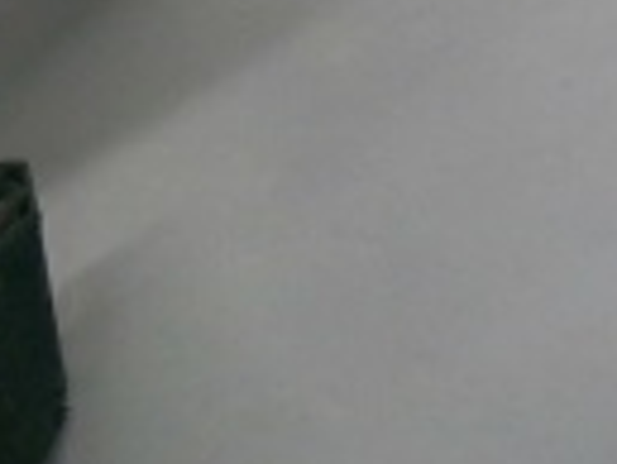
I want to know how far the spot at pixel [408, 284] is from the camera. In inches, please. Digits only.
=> 4.0
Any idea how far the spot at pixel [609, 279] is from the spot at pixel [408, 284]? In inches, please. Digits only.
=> 0.8
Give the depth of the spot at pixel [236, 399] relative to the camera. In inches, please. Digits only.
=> 3.9
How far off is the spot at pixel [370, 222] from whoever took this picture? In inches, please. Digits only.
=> 4.1
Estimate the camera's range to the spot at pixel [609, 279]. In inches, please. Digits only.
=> 3.9
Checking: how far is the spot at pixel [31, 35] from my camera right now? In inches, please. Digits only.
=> 4.6
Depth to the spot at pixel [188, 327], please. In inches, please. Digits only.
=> 4.0
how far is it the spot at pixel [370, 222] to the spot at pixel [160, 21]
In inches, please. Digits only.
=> 1.3
